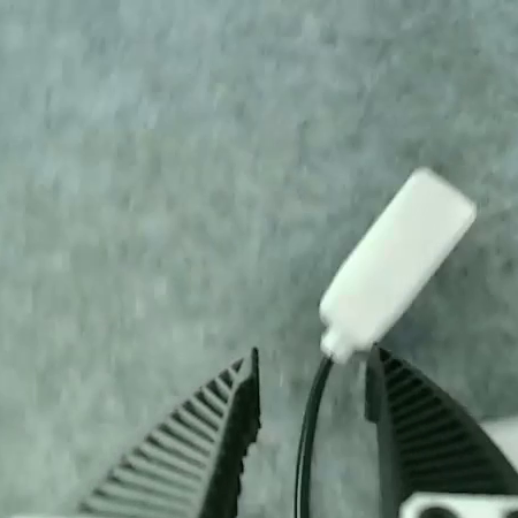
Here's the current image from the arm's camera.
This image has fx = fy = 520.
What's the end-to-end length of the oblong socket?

5.9 centimetres.

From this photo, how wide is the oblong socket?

2.1 centimetres.

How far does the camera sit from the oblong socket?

14.1 centimetres.

